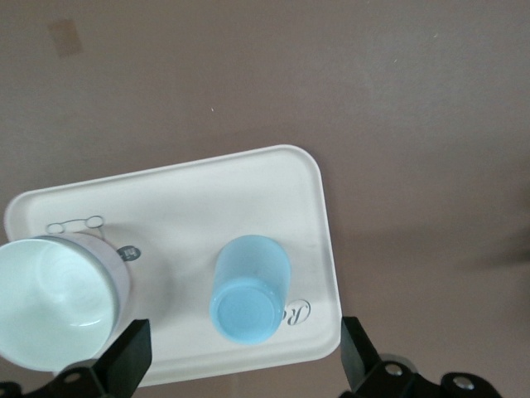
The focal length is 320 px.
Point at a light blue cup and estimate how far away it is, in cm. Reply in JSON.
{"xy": [252, 267], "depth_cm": 25.7}
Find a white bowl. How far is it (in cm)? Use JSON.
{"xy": [65, 282], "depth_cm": 30.8}
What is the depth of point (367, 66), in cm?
28.7
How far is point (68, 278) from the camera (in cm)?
30.7
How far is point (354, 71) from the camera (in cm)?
28.8
